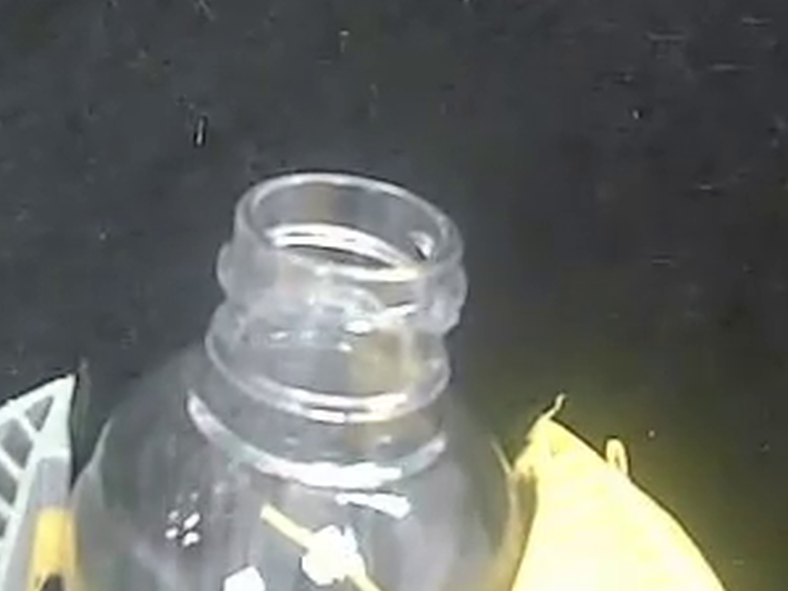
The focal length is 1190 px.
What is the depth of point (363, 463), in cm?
11.0
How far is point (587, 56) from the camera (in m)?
0.164
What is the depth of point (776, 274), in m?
0.172
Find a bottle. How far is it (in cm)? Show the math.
Location: (298, 524)
Endpoints: (73, 524), (516, 555)
Apparent size = √((516 − 73)² + (555 − 524)²) = 444 px
True size ≈ 4.2 cm
Distance from the camera = focal length × true size / apparent size = 1190 × 4.2 / 444 = 11.3 cm
